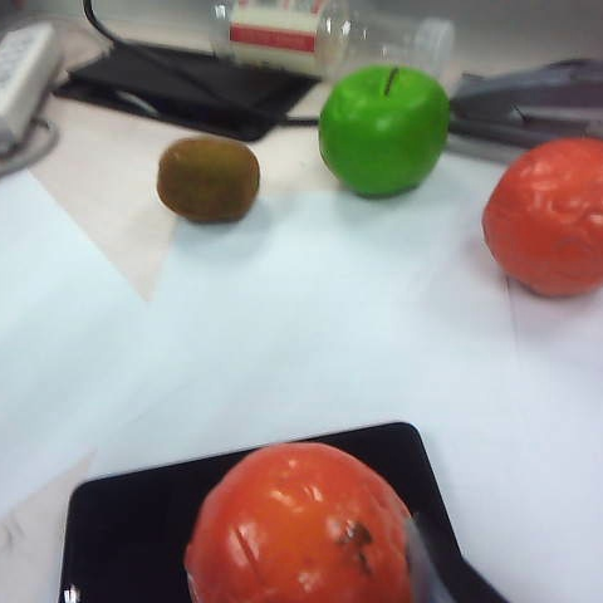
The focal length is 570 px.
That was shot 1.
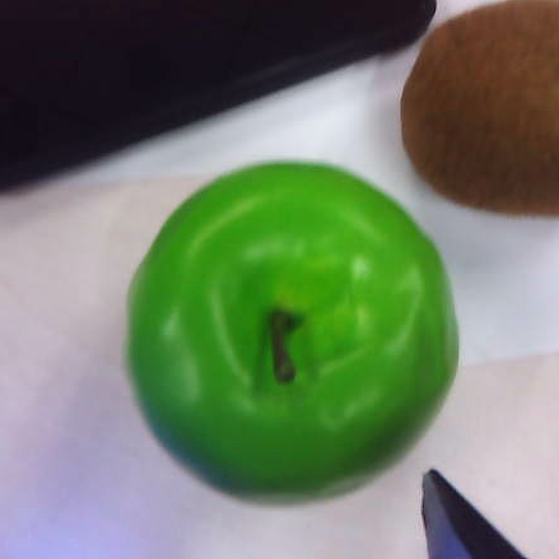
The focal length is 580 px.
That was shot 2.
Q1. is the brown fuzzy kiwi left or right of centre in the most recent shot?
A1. right

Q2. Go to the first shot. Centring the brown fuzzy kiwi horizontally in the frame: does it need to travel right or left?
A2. right

